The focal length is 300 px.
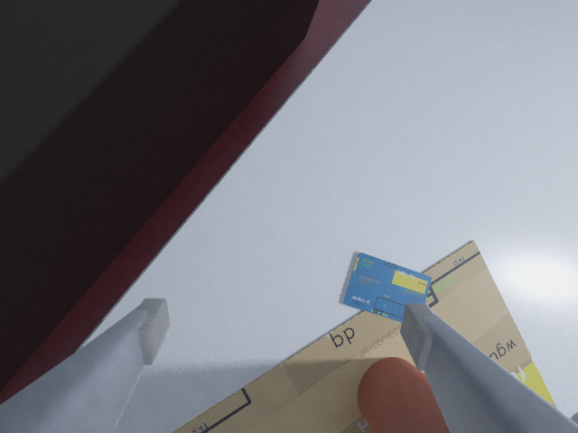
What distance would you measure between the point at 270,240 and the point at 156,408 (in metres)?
0.18

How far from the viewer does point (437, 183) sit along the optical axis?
0.32m

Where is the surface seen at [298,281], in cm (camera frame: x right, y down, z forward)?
(0.9, 6.3, 28.6)

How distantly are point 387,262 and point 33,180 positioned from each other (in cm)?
45.3

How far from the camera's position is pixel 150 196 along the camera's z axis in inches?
33.22

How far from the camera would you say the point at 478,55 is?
1.100ft

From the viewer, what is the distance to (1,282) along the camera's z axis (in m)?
0.49

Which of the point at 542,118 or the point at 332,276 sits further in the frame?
the point at 542,118

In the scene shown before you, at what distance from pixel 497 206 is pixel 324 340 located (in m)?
0.24

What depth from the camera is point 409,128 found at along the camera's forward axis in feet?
1.03

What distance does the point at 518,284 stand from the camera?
1.091ft

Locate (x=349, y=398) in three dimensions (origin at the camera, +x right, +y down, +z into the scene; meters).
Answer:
(0.060, 0.178, 0.289)

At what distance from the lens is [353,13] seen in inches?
46.09

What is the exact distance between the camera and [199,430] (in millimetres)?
263

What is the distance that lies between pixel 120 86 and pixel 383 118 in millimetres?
352

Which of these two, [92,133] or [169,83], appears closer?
[92,133]

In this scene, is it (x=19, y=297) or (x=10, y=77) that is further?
(x=19, y=297)

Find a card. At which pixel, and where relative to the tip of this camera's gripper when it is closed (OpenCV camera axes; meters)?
[385,287], offset (0.099, 0.035, 0.192)
